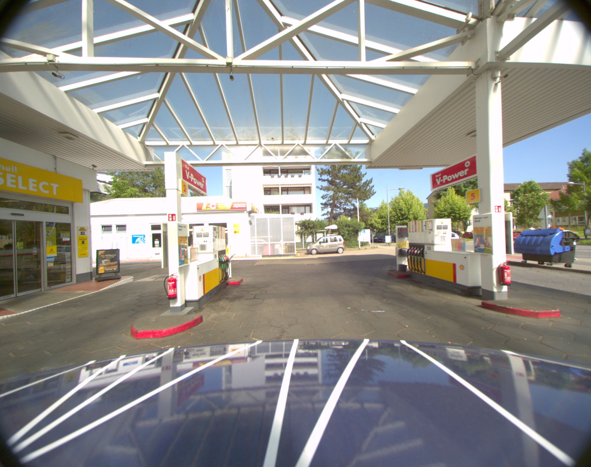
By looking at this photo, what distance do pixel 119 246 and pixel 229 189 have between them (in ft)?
60.9

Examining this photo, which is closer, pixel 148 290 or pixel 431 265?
pixel 431 265

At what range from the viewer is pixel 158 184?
394 cm

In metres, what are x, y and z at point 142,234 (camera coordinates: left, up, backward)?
(11.75, 0.12, -15.79)

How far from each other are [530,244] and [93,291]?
54.0 feet

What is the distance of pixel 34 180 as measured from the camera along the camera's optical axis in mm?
5872

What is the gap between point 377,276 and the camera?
839cm

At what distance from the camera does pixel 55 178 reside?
6417 mm

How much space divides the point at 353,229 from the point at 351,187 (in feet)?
31.3

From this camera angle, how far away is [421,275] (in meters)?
6.50

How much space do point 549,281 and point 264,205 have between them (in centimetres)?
2652

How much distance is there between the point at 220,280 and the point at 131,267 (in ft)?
38.0

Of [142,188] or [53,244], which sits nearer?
[53,244]

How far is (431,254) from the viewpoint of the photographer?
6.04 metres

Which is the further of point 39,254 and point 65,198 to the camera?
point 65,198

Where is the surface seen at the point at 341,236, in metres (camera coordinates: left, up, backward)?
(-4.59, -0.08, -21.35)

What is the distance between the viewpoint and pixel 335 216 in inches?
1372

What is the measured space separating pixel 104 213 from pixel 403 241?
1996 cm

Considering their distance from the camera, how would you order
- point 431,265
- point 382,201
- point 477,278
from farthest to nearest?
point 382,201, point 431,265, point 477,278

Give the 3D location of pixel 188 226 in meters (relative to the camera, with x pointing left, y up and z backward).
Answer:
(8.01, 0.68, -15.41)

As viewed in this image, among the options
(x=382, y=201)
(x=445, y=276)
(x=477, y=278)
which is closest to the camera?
(x=477, y=278)

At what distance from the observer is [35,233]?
20.4ft

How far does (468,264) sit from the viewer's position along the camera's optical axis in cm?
483
